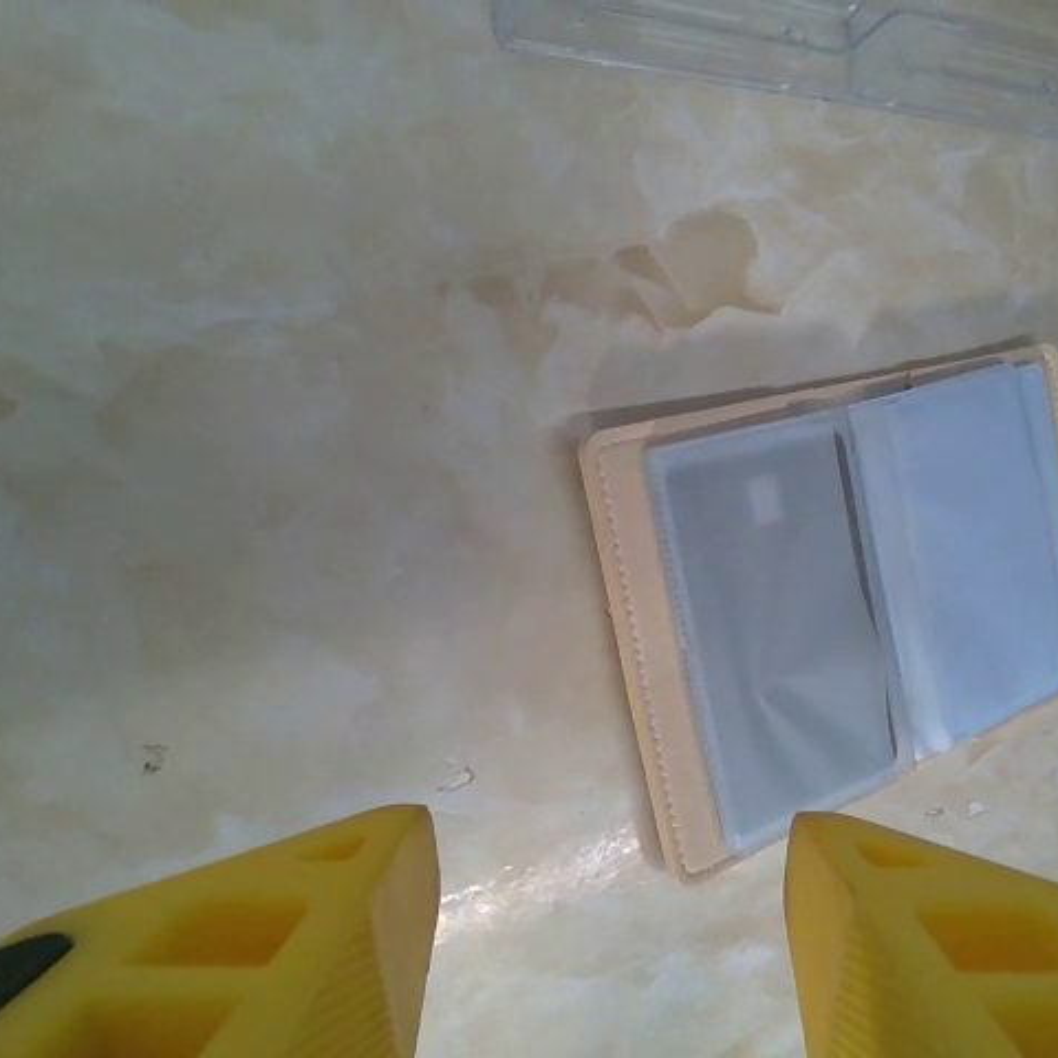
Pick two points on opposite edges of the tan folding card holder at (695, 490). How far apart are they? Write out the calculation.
Real span ≈ 10.1 cm
Opposite edges: (895, 371), (971, 735)
Apparent span = √((971 − 895)² + (735 − 371)²) = 372 px
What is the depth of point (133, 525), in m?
0.152
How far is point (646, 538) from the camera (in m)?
0.198
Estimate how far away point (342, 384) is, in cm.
16.9
